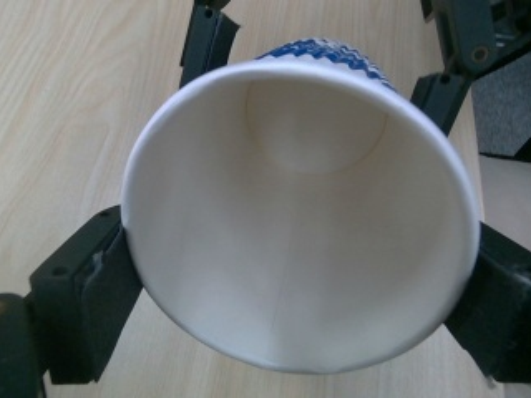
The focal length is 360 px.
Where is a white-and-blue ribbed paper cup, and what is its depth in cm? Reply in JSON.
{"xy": [299, 203], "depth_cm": 13.2}
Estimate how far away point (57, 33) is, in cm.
25.2
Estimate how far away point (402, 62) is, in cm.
25.8
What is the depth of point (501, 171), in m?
0.306
